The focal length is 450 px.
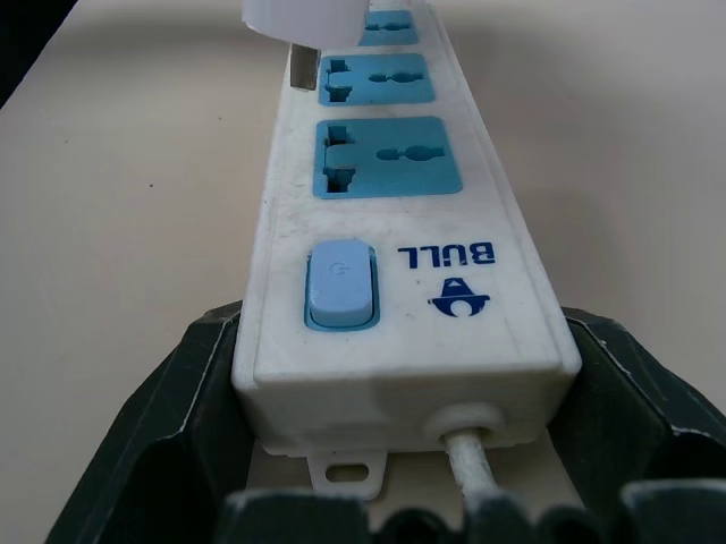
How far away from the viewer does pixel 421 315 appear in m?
0.072

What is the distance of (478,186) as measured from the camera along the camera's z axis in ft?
0.303

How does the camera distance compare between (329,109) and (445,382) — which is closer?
(445,382)

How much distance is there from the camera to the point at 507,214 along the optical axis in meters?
0.086

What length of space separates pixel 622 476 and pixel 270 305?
5.9 cm

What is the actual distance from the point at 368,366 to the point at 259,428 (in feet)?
0.076

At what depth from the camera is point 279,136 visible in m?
0.109

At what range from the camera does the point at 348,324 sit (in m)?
0.071

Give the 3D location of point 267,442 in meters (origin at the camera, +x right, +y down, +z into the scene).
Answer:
(-0.016, 0.030, 0.079)

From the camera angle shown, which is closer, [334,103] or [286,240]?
[286,240]

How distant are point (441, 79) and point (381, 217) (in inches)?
2.37

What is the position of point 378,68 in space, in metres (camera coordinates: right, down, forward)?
(0.006, -0.058, 0.128)

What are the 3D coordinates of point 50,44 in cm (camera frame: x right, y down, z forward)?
(-15.6, -11.6, 22.5)

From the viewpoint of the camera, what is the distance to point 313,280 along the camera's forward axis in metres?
0.074

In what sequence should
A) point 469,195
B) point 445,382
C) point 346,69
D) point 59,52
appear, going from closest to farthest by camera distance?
point 445,382 < point 469,195 < point 346,69 < point 59,52

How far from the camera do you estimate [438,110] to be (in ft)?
0.372

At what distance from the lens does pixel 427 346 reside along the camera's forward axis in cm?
6.8

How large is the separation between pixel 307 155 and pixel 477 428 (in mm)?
67

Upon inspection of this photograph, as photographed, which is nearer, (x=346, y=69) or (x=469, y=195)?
(x=469, y=195)

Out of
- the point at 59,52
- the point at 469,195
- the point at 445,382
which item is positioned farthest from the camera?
the point at 59,52

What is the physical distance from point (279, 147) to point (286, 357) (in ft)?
0.187

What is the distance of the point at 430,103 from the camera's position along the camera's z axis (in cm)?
11.5

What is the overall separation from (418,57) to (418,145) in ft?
0.156
